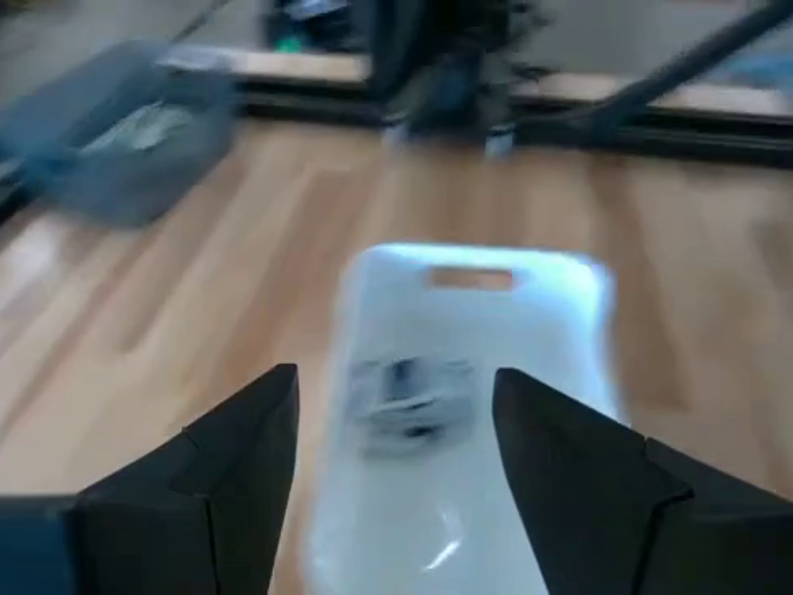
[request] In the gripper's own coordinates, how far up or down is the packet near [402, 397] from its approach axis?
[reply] down 0.108 m
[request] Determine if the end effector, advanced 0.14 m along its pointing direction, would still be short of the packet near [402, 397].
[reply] yes
